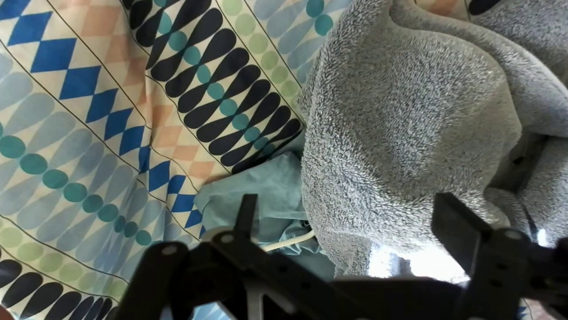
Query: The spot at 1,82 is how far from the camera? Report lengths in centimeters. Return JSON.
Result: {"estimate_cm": 25.0}
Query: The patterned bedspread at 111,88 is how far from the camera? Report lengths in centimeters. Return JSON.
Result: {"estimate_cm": 29.3}
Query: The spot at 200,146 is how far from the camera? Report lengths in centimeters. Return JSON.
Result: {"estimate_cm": 33.1}
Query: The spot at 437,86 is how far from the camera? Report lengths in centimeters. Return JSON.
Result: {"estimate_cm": 25.1}
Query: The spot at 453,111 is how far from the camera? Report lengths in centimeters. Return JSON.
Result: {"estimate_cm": 25.2}
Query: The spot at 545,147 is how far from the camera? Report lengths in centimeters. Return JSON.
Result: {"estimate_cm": 34.1}
